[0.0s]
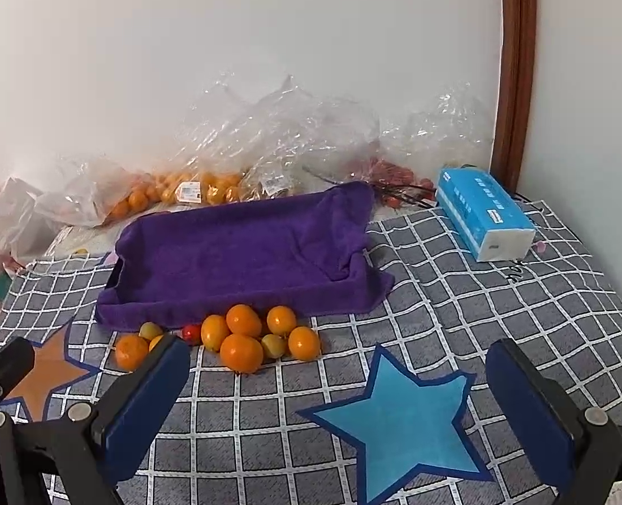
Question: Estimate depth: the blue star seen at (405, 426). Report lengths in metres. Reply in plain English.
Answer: Looks like 0.270 m.

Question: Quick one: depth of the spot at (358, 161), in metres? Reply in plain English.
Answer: Around 0.541 m.

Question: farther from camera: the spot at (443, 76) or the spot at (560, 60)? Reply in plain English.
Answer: The spot at (443, 76) lies farther out.

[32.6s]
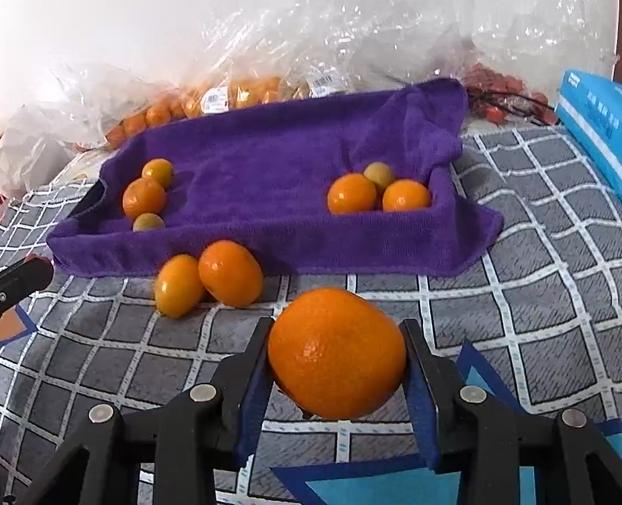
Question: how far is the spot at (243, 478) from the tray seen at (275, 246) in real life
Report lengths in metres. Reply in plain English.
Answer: Around 0.131 m.

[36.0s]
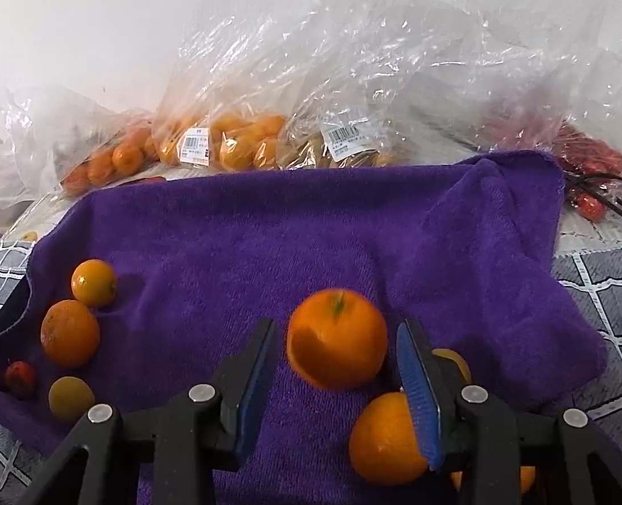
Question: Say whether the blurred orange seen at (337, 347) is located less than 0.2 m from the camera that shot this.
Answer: yes

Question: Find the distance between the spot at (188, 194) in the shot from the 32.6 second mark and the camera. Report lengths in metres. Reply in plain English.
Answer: That's 0.311 m.

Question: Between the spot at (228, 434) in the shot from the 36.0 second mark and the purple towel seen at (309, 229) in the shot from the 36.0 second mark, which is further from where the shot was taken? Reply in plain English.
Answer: The purple towel seen at (309, 229) in the shot from the 36.0 second mark is further.

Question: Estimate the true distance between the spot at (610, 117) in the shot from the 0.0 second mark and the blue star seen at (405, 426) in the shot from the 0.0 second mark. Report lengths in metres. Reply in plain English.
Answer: Close to 0.525 m.

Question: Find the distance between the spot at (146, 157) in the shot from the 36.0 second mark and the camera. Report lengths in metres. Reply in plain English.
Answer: Roughly 0.385 m from the viewpoint.

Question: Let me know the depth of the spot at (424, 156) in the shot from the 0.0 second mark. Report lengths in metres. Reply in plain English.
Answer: I'd estimate 0.589 m.

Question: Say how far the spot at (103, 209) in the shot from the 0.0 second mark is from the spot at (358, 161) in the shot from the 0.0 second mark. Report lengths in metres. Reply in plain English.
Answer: Estimated: 0.469 m.

